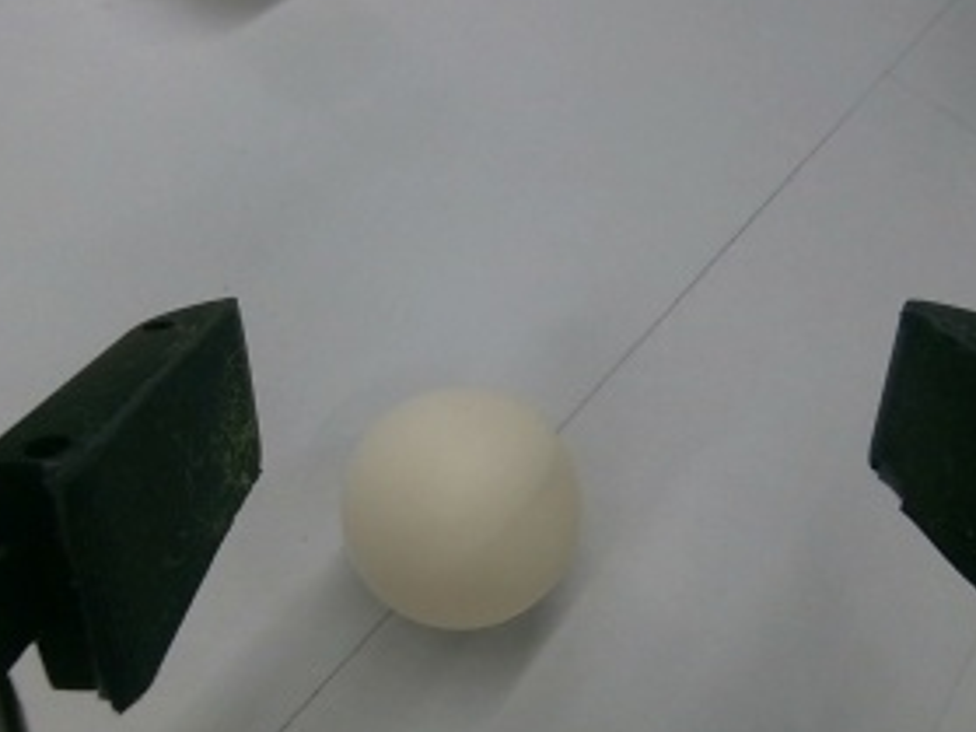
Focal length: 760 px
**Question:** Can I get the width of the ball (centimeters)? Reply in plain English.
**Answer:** Just about 3.7 cm.

